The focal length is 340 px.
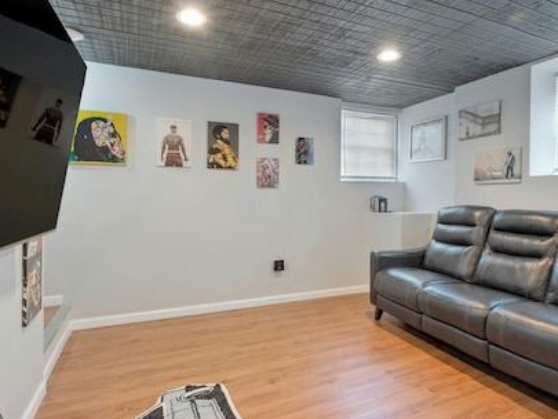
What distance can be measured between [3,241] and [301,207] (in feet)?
9.64

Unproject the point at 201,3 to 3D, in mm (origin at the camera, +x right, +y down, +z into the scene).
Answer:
(-453, -1250, 2105)

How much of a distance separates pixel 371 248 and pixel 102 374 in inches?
118

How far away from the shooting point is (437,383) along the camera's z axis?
207cm

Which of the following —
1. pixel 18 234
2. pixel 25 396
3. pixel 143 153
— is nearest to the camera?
pixel 18 234

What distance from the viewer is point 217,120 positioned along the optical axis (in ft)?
11.6

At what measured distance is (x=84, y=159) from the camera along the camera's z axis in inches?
124

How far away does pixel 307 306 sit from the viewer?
3.67 meters

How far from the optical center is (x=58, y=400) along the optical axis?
2083mm

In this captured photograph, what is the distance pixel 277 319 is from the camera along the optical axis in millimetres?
3312

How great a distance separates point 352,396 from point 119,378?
1480mm

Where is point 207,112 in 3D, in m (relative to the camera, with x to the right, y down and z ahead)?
(-0.70, -0.98, 3.50)

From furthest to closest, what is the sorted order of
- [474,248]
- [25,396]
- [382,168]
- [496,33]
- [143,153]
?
[382,168] > [143,153] > [474,248] > [496,33] > [25,396]

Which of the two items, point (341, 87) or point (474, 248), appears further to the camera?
point (341, 87)

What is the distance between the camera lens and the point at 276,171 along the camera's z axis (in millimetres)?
3780

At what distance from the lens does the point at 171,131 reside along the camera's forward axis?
339 cm

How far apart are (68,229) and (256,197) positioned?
1722mm

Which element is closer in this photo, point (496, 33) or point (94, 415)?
point (94, 415)

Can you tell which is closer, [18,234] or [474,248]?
[18,234]

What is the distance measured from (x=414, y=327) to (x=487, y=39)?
7.62 ft

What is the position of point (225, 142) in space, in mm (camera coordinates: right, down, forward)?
(-526, -688, 3563)

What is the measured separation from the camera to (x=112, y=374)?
2370 millimetres

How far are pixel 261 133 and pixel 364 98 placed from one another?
4.51 ft
